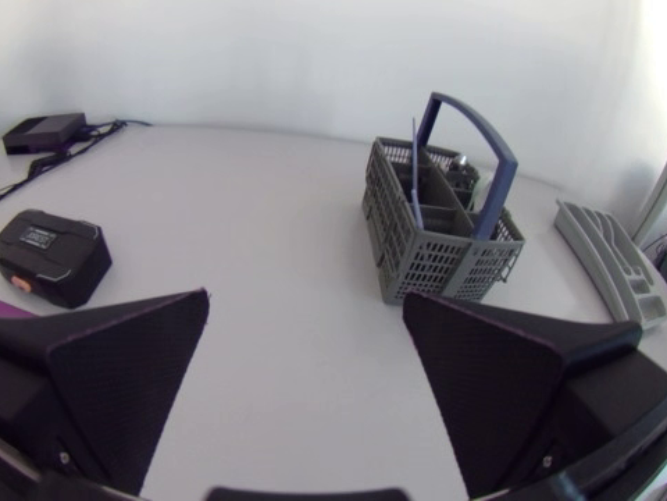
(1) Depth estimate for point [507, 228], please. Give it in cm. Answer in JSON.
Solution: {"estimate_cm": 34.1}
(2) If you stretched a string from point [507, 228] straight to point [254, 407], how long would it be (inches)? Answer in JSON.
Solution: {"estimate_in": 13.3}
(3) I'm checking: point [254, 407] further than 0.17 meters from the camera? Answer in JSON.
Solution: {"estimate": true}
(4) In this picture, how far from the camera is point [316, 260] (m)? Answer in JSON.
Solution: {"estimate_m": 0.406}
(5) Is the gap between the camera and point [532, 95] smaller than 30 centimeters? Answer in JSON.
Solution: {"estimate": false}
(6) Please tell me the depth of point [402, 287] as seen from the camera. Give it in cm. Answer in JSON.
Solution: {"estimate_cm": 34.8}
